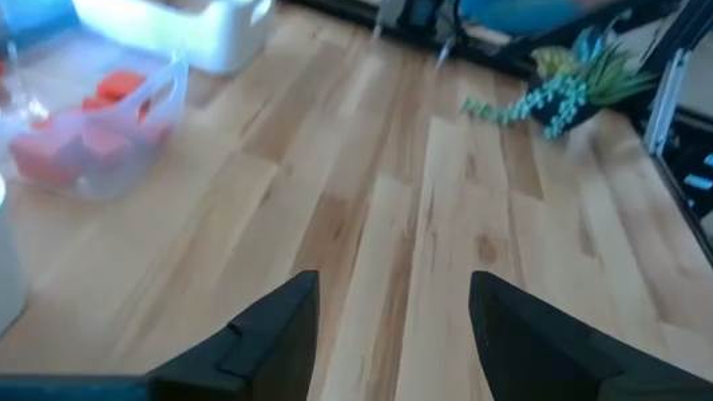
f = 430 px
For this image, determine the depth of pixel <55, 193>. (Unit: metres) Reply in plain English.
Pixel <55, 193> appears at a camera distance of 0.304 m.
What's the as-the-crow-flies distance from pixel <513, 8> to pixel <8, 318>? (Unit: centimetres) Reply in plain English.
The distance from pixel <513, 8> to pixel <8, 318> is 67.0 cm.
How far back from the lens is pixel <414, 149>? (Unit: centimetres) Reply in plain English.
In camera coordinates, pixel <414, 149> has a depth of 45.7 cm.
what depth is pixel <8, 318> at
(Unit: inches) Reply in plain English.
Measured from the camera, pixel <8, 318> is 9.0 in away.
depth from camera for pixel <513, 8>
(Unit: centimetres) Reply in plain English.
In this image, the depth of pixel <513, 8> is roughly 63.2 cm.
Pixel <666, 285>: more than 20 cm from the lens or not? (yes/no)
Yes
